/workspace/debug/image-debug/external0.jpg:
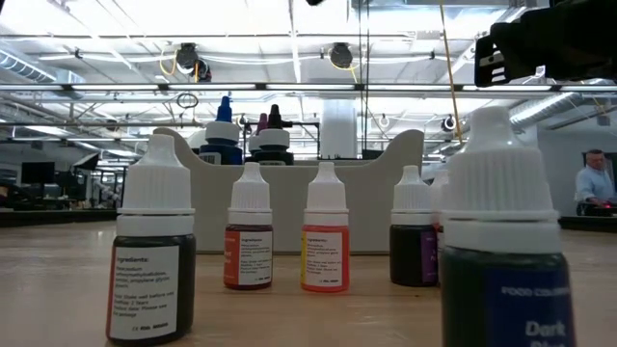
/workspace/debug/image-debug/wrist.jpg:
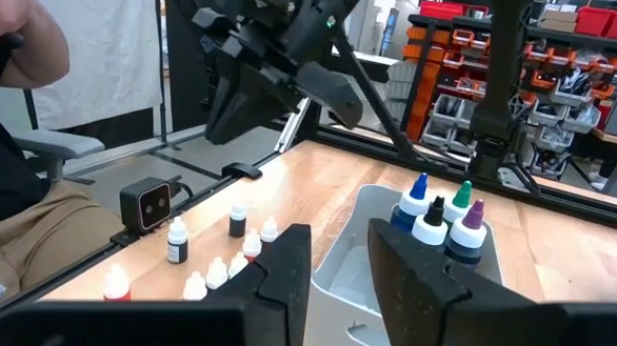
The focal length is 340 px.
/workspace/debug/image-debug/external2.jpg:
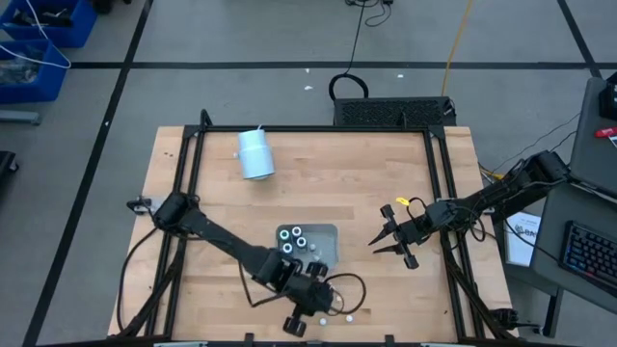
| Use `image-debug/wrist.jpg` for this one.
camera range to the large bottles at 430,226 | 0.29 m |
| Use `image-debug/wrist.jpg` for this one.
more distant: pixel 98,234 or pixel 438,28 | pixel 438,28 |
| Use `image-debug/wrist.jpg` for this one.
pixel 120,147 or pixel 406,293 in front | pixel 406,293 |
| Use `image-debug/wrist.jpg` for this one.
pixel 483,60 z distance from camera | 2.10 m |
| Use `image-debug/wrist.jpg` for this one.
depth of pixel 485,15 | 2.09 m |
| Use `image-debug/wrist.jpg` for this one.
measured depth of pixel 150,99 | 2.39 m |
